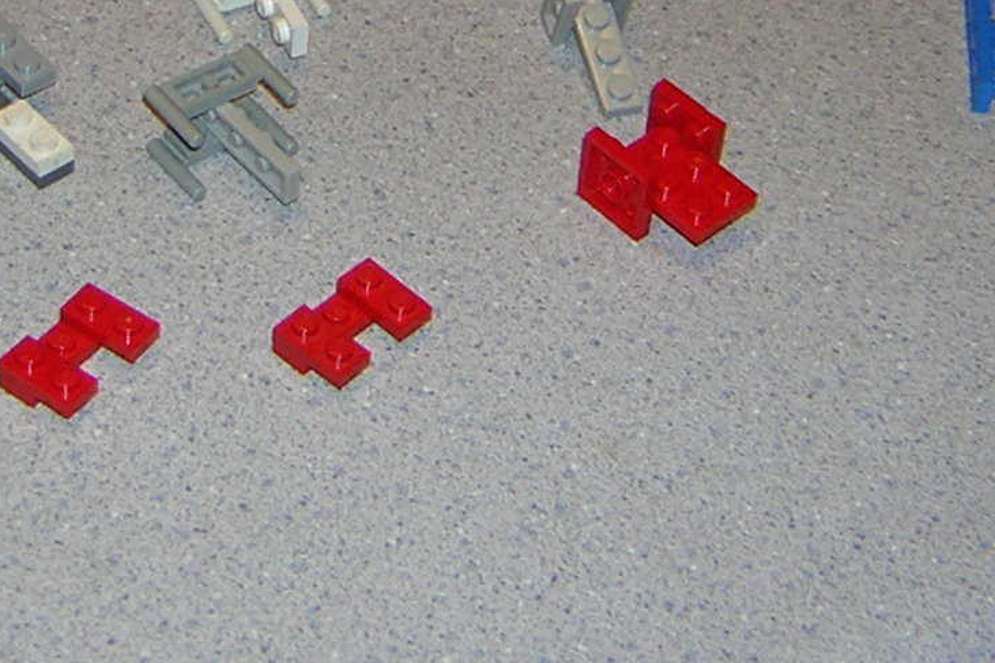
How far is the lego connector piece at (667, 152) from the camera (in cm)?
55.3
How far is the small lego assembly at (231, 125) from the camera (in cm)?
55.4
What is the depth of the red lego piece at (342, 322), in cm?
52.5
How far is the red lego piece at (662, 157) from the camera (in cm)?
55.3
